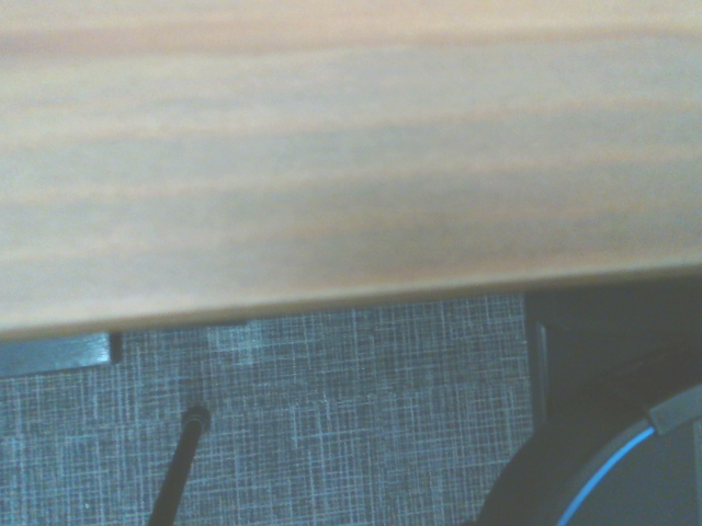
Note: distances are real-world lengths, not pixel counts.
Q1. Distance between pixel column 408, row 215 and pixel column 632, row 176 please
A1. around 2.0 centimeters

Q2. I want to know how far pixel column 593, row 216 is from the camera.
A2. around 5.9 centimeters

Q3. Where along the depth axis is pixel column 510, row 132, counting from the camera?
A3. around 5.8 centimeters

Q4. Tell me the distance from the viewpoint to pixel column 565, row 99.
A4. around 5.8 centimeters

Q5. does pixel column 408, row 215 exceed 2.4 centimeters in distance from the camera
Return a boolean.
A5. true

Q6. what is distance of pixel column 406, row 76 to the camera
A6. around 5.7 centimeters

